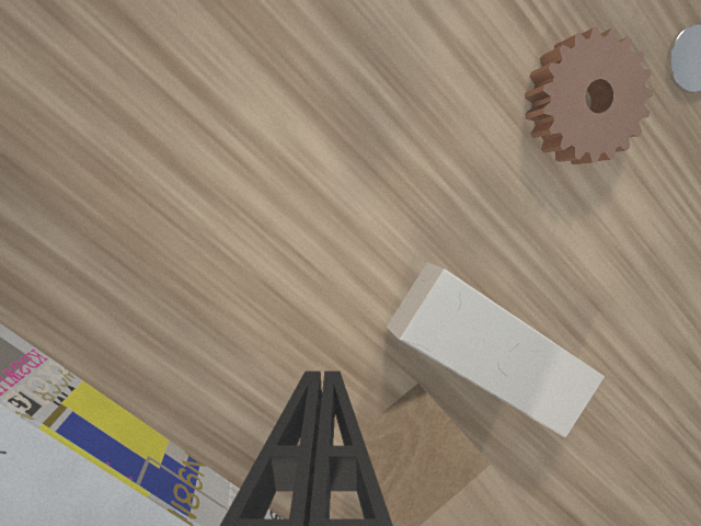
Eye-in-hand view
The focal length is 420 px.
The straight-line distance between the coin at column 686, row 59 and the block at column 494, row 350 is 14.0 cm.
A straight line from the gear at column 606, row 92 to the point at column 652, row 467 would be 17.1 cm long.
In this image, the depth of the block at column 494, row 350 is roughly 15.2 cm.
